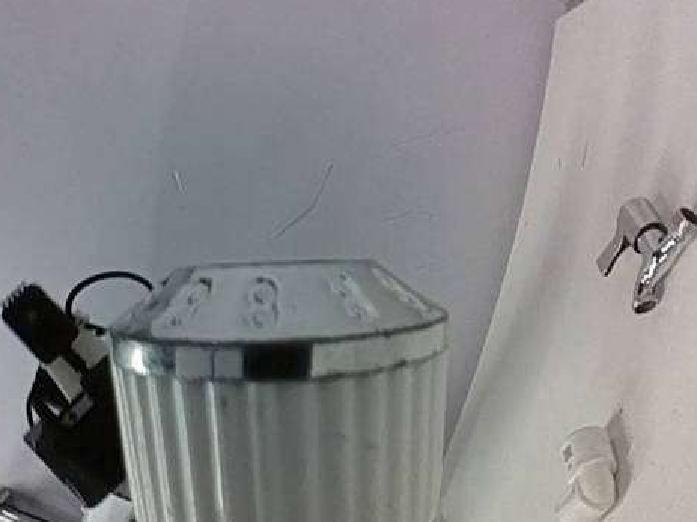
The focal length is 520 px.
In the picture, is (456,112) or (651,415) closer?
(651,415)

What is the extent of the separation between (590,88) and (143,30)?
0.56 meters

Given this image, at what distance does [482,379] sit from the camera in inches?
25.87

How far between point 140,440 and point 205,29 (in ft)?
2.24

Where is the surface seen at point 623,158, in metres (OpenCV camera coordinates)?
(0.237, -0.088, 0.399)

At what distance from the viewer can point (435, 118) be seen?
64.9cm

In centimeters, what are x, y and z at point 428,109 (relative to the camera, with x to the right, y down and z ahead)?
(10.5, -19.5, 64.8)

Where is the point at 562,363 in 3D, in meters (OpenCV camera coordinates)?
(0.198, 0.091, 0.445)

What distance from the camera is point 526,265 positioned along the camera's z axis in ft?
1.95

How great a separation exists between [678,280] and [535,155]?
0.36m

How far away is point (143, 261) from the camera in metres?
0.69

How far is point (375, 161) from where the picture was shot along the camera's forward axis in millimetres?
661

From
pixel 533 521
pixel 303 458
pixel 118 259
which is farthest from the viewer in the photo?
pixel 118 259

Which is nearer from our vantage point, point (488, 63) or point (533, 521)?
point (533, 521)

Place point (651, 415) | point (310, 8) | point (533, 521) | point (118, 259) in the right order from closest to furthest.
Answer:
point (651, 415) < point (533, 521) < point (310, 8) < point (118, 259)

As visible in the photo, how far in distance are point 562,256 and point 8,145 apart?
76.2cm

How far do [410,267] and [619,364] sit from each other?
0.36 m

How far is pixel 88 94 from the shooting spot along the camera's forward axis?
0.64 m

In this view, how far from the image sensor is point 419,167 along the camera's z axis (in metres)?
0.66

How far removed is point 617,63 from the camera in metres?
0.42

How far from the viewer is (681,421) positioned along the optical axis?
26.0 centimetres

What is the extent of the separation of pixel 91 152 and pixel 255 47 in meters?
0.27

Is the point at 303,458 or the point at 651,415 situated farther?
the point at 651,415
